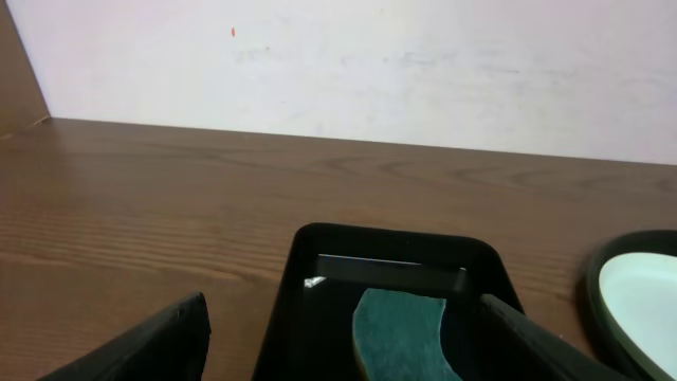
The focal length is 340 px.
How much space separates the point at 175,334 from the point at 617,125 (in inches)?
28.55

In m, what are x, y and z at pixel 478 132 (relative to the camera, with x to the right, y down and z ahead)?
(0.238, -0.102, 0.594)

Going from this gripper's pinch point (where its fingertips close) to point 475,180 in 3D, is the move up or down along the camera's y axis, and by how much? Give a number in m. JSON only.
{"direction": "up", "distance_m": 0.050}

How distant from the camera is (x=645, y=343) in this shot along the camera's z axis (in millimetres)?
274

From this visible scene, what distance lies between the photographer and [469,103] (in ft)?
1.86

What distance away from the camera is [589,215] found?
450 millimetres

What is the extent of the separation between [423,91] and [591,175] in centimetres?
30.5

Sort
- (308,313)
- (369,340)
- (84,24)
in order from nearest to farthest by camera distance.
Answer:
(369,340), (308,313), (84,24)

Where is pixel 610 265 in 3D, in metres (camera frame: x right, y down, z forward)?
(0.264, 0.072, 0.333)

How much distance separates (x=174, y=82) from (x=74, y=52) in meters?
0.17

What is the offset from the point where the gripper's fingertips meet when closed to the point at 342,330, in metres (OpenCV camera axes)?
(0.002, 0.078, 0.180)

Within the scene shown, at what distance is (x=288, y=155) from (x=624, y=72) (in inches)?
21.42

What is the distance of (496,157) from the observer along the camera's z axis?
59.2 cm

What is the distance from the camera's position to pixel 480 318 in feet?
0.30

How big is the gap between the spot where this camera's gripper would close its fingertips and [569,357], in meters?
0.05

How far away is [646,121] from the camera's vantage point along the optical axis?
0.57 meters

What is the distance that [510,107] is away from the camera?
56.9 cm

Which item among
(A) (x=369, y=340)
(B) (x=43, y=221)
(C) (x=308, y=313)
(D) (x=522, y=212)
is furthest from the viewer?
(D) (x=522, y=212)

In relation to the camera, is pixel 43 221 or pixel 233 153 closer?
pixel 43 221

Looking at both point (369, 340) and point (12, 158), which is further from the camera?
point (12, 158)

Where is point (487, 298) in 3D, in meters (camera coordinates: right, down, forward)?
(0.038, 0.028, 0.090)

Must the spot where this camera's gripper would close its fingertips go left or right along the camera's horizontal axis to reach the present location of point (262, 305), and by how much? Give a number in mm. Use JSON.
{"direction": "left", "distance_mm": 67}

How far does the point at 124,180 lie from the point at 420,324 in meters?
0.42

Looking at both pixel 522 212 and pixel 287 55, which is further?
pixel 287 55

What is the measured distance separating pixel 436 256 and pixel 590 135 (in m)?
0.46

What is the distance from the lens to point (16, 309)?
0.903 feet

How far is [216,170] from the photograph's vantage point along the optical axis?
1.608 ft
